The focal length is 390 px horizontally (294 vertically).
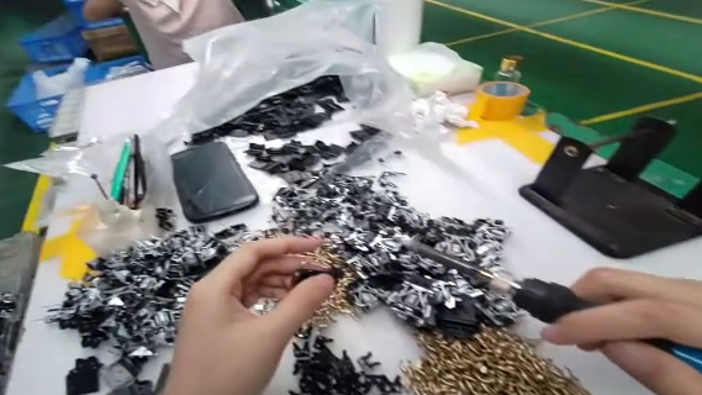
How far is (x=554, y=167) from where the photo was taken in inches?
15.06

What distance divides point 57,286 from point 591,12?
3.387 ft

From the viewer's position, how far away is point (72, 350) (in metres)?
0.287

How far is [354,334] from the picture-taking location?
12.05 inches

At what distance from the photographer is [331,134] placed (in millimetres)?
513

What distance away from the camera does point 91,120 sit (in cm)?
59.5

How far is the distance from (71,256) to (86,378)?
0.529 feet

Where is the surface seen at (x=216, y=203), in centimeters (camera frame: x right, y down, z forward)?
(-17.7, 1.0, 49.0)

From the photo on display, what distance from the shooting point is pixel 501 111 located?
20.33 inches

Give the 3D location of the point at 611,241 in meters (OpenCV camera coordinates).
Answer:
(0.205, 0.044, 0.373)

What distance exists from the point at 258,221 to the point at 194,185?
20.1 cm

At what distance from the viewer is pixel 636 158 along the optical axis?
410 mm

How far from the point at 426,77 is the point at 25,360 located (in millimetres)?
603

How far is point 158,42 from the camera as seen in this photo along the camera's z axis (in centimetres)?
111.1

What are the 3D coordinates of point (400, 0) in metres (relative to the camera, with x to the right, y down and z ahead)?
(0.067, -0.369, 0.543)

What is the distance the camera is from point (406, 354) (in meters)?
0.299
